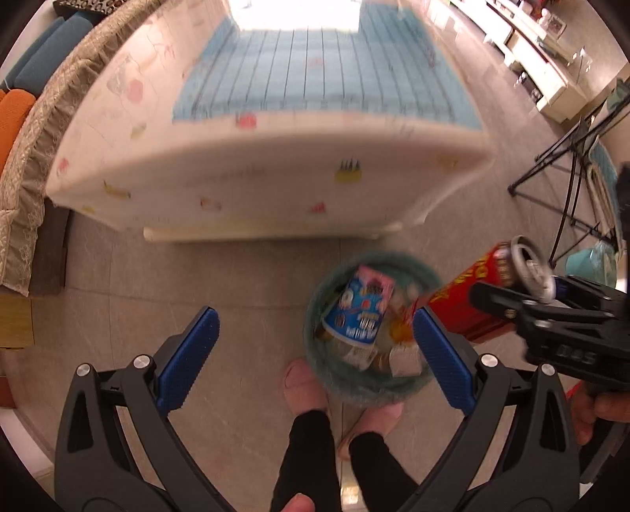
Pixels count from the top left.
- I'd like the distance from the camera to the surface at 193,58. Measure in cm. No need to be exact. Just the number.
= 24
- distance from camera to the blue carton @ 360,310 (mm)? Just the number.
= 347
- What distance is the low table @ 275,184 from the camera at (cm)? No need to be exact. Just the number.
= 29
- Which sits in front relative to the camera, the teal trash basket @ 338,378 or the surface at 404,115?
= surface at 404,115
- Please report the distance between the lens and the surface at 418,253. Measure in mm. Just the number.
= 639
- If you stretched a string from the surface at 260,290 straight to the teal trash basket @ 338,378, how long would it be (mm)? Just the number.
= 337
